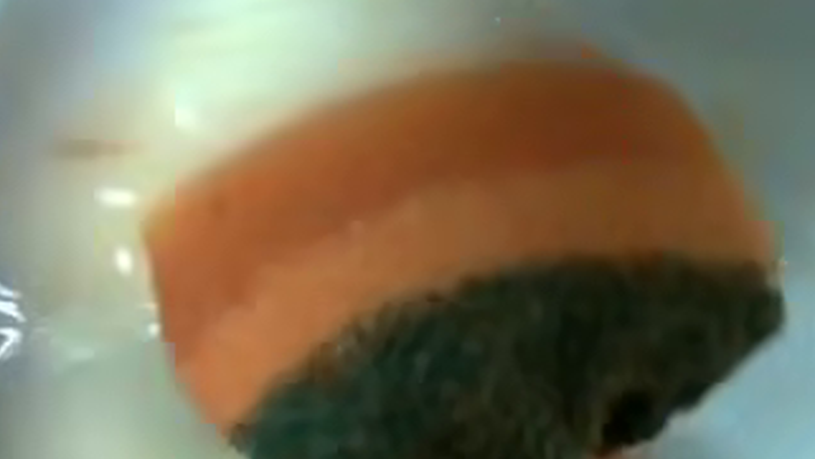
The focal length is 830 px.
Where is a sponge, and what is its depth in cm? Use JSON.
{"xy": [463, 275], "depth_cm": 8.6}
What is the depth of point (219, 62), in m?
0.079
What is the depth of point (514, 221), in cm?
8.9
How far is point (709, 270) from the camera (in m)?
0.105
